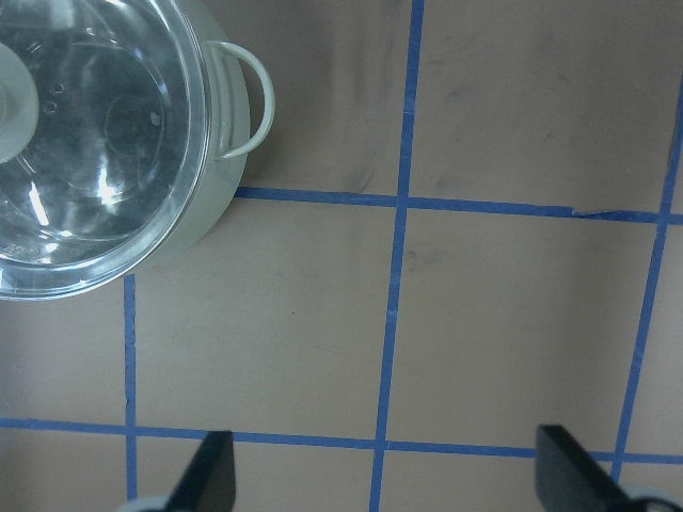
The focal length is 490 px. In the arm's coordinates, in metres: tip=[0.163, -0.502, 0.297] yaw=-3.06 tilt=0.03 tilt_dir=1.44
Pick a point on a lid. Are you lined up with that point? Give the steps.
Lid: at (95, 160)
Where the gripper would land: (360, 280)
Offset right in the image ≈ -0.209 m
Offset up in the image ≈ 0.109 m
Image right, in the arm's axes = (cos(yaw), sin(yaw)) = (cos(-3.06), sin(-3.06)) = (-0.997, -0.082)
Image up, in the arm's axes = (-sin(yaw), cos(yaw)) = (0.082, -0.997)
Move = offset right × image right + offset up × image up = -0.209 × (-0.997, -0.082) + 0.109 × (0.082, -0.997) = (0.217, -0.092) m
Target = tip + move = (0.163, -0.502) + (0.217, -0.092) = (0.380, -0.594) m
Length of the move = √(0.217² + (-0.092)²) = 0.236 m
Lined up (within 0.02 m)? 0.236 ≥ 0.02, so no
